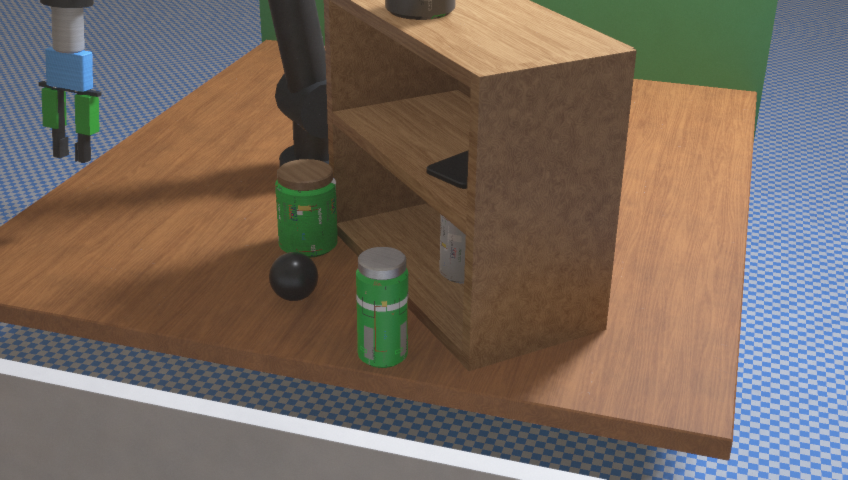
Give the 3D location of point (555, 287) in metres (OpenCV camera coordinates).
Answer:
(0.157, 0.057, 1.276)

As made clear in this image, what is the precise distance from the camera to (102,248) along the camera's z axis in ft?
5.002

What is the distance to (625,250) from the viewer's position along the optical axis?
1537 millimetres

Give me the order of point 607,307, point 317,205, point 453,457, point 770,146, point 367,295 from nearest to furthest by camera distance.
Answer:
point 453,457, point 367,295, point 607,307, point 317,205, point 770,146

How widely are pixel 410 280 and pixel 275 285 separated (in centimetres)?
17.9

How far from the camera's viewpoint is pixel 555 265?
4.135ft

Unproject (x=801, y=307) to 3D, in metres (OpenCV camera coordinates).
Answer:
(0.926, 0.166, 2.619)

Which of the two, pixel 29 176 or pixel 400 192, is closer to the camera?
pixel 400 192

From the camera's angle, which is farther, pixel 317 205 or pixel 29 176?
pixel 29 176

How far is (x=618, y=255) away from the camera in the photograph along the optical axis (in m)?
1.524

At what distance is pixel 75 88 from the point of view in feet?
4.838

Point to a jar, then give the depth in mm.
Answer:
[306, 207], 1463 mm

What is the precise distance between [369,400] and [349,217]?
0.789 m

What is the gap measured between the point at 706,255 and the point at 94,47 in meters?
3.409

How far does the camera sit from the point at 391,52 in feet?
4.875

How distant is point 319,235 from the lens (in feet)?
4.886

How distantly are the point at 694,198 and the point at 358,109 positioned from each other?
0.570 meters

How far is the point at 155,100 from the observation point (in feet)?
12.531
